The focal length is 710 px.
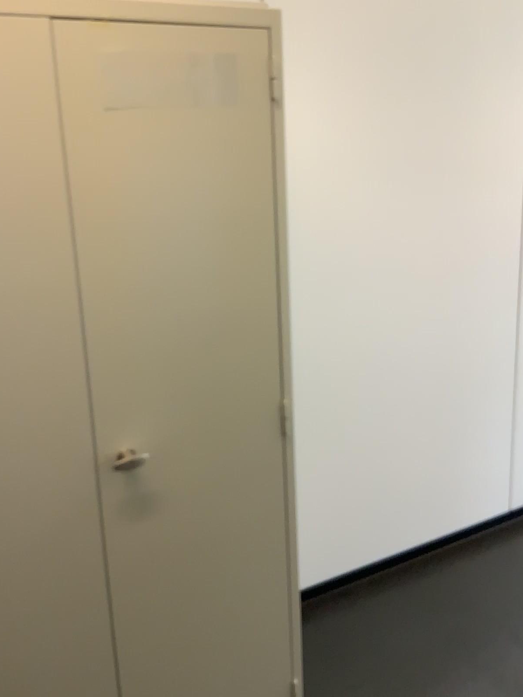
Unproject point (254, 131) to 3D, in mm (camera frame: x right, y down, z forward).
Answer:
(-15, -482, 1550)

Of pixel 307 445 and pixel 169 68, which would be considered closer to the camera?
pixel 169 68

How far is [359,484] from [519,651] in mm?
726

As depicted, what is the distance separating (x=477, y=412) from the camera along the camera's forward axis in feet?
9.33

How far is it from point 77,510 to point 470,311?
5.70 ft

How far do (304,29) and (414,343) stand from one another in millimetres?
1157

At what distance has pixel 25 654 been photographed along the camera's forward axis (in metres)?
1.56

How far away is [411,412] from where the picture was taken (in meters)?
2.67

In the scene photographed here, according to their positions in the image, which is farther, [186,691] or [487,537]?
[487,537]

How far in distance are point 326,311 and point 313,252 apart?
21 centimetres

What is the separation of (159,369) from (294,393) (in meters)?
0.87

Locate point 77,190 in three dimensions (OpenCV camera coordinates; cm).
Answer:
(-36, -31, 139)

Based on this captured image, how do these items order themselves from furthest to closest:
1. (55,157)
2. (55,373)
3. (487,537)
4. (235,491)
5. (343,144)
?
(487,537) > (343,144) > (235,491) > (55,373) > (55,157)

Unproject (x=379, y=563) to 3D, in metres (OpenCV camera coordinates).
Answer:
(0.45, 0.82, 2.76)

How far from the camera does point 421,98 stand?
93.2 inches

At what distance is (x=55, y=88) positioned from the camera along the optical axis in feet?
4.34

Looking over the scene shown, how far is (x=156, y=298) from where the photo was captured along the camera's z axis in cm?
152

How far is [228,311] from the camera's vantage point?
161 cm

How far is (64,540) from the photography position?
5.07ft

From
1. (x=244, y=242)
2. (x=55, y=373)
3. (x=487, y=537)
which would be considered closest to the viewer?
(x=55, y=373)

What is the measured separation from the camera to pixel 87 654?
1643 millimetres

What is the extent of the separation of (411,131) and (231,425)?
4.24 ft

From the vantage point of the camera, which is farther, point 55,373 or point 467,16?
point 467,16
